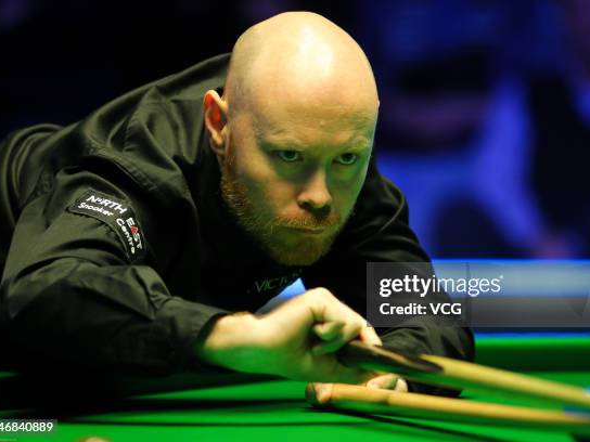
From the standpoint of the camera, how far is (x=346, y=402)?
224 inches

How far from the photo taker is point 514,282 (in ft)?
27.3

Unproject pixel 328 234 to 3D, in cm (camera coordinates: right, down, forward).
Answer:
(9, 4, 625)

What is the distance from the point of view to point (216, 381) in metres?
7.04

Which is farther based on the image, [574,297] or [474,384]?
[574,297]

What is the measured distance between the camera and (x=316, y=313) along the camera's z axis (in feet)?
15.7

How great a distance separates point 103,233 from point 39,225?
13.6 inches

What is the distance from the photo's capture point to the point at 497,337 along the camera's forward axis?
7.82 metres

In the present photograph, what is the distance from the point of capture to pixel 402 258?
742 centimetres

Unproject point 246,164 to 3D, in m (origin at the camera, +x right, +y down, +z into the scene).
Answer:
(-0.13, -0.15, 6.24)

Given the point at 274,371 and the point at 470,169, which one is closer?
the point at 274,371

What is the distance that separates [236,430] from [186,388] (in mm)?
1719

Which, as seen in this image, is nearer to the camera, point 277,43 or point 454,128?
point 277,43

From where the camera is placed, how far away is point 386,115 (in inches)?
515

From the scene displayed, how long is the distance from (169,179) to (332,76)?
566 millimetres

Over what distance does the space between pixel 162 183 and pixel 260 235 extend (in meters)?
0.36

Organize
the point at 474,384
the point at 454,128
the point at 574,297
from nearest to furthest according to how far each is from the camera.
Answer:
the point at 474,384 → the point at 574,297 → the point at 454,128

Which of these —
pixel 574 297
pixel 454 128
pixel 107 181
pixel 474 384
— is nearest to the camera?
pixel 474 384

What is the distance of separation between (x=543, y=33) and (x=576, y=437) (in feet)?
29.7

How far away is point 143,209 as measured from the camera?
244 inches

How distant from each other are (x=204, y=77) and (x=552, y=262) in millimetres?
1900

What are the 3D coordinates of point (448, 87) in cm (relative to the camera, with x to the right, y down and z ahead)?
(85, -74, 1309)

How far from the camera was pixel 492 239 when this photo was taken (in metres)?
13.1
